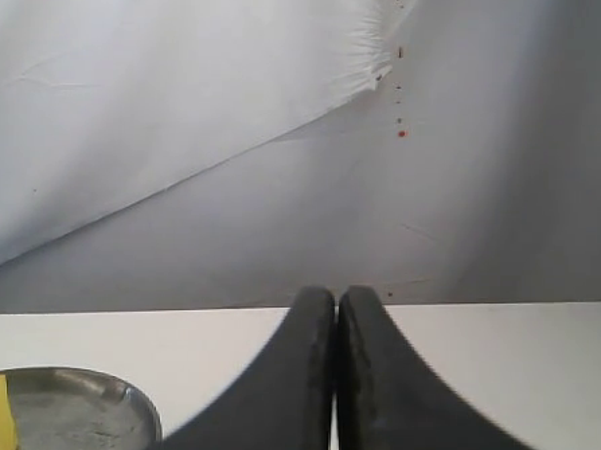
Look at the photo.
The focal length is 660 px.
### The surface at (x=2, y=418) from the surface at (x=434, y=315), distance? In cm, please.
42.8 cm

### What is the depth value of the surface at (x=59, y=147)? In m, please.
0.942 m

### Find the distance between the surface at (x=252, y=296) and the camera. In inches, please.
39.9 in

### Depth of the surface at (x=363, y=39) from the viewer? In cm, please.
88.2 cm

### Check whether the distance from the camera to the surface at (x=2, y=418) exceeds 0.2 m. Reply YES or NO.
YES

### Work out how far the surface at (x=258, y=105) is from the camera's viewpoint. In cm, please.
91.6 cm

